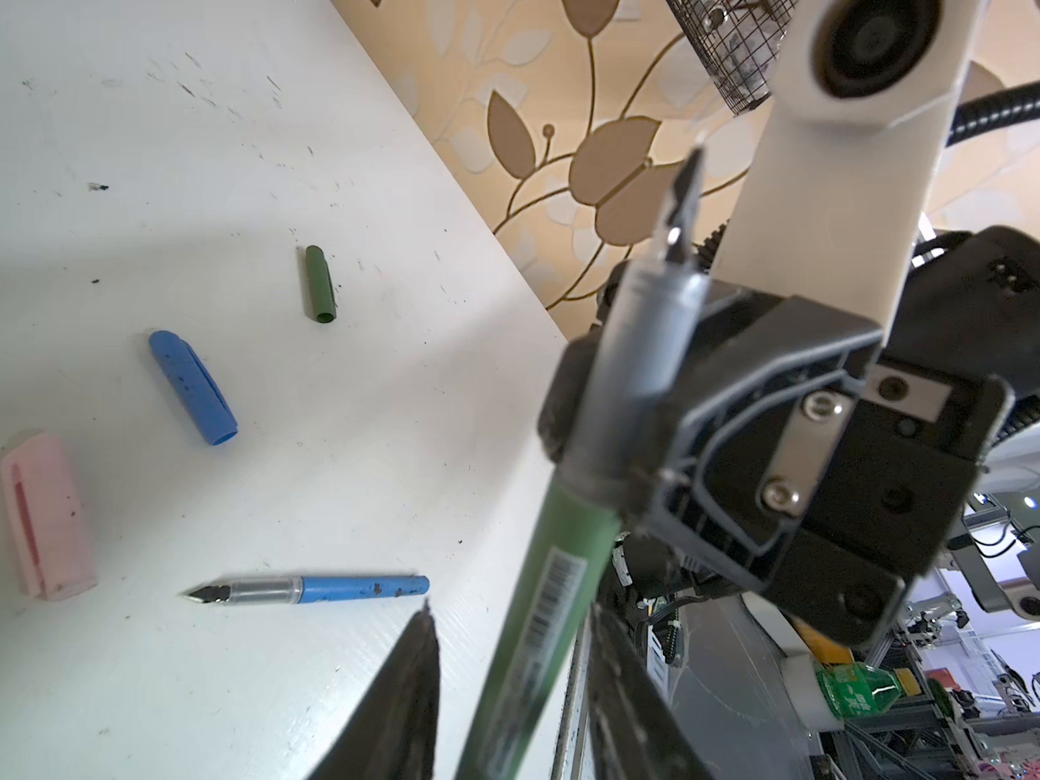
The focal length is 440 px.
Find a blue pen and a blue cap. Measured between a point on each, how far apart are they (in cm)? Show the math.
Blue pen: at (263, 589), depth ≈ 20.0 cm
Blue cap: at (181, 364), depth ≈ 21.4 cm
Difference in the image plane ≈ 10.9 cm
Depth difference = 21.4 - 20.0 = 1.4 cm
Total distance = √(difference in the image plane² + depth difference²) = √(10.9² + 1.4²) = 11.0 cm
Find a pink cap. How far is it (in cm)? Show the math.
Pixel: (38, 475)
Edge pixels: (28, 440), (65, 597)
Size in pixels = √((65 - 28)² + (597 - 440)²) = 161 px
Physical size ≈ 5.7 cm
Depth = focal length × physical size / size in pixels = 440 × 5.7 / 161 = 15.6 cm
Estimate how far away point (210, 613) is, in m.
0.188
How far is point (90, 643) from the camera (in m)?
0.158
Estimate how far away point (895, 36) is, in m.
0.095
